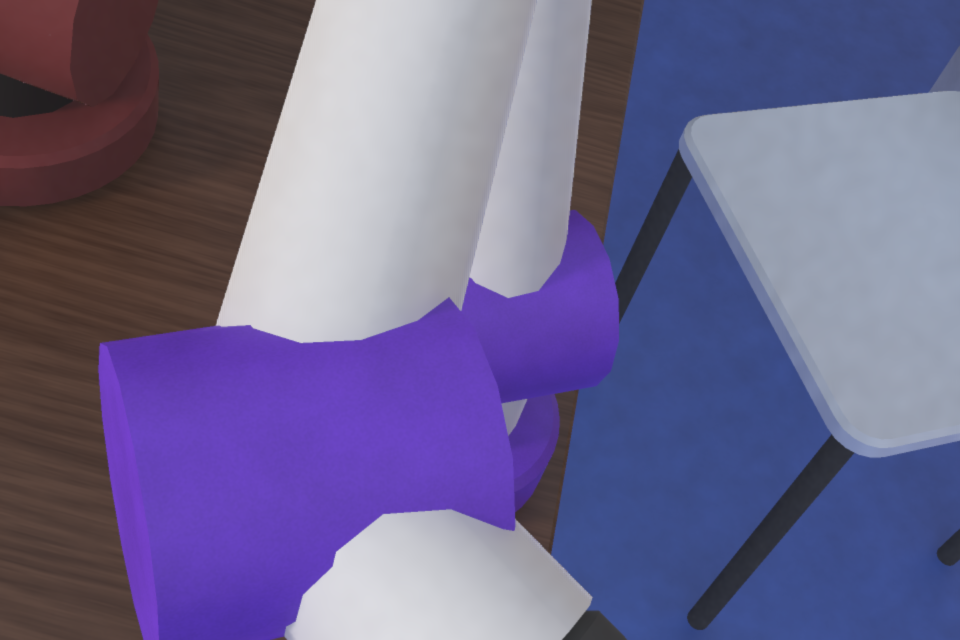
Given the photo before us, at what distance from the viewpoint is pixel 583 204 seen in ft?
2.366

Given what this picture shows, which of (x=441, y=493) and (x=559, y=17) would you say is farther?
(x=559, y=17)

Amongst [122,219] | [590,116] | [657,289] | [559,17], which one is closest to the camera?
[559,17]

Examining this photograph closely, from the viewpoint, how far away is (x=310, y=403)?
0.928 feet

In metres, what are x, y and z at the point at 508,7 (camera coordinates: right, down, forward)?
(0.007, -0.080, 0.338)

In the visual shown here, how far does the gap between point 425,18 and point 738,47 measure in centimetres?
206.6

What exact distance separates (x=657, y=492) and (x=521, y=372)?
1244mm

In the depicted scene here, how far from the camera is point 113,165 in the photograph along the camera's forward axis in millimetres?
649

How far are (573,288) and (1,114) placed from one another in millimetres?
301

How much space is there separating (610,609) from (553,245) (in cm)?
117.4

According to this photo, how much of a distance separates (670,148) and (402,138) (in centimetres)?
183.8

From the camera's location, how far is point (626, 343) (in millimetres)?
1852

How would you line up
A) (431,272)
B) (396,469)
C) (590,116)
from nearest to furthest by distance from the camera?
(396,469) → (431,272) → (590,116)

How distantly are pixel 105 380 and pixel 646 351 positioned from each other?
1578 millimetres

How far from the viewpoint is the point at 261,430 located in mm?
277

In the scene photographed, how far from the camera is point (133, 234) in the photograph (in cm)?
64.5

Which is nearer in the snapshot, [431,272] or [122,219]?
[431,272]

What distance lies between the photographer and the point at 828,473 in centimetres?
130.8

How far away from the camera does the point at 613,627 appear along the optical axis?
302 millimetres

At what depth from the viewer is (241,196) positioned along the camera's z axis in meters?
0.674

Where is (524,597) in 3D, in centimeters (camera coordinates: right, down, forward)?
(1.0, 6.0, 28.6)

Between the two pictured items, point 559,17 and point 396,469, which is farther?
point 559,17

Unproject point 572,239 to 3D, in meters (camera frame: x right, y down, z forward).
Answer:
(0.036, -0.031, 0.515)
